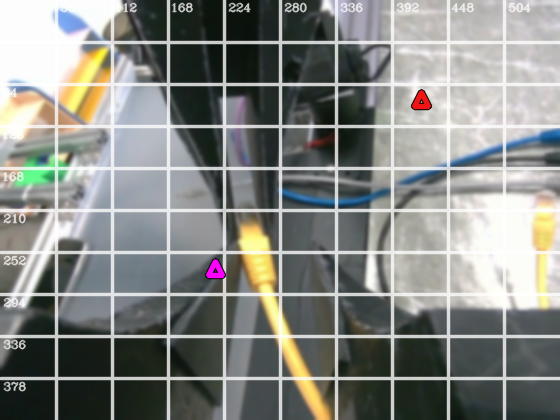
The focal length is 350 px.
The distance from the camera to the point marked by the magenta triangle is 10.9 cm.
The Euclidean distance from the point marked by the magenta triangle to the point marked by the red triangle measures 41.8 cm.
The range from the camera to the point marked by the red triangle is 44.2 cm.
